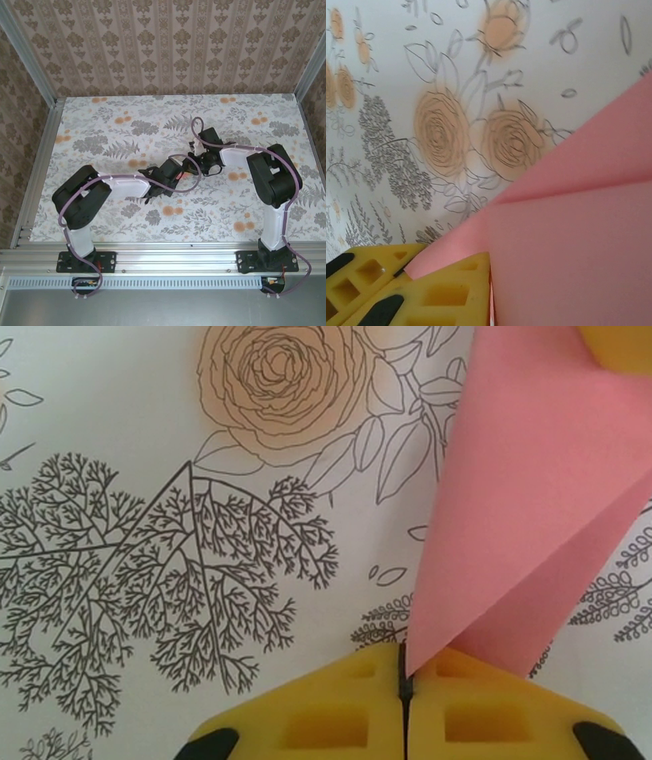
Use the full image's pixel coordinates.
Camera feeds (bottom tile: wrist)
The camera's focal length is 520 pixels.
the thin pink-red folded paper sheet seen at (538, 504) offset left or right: right 2 cm
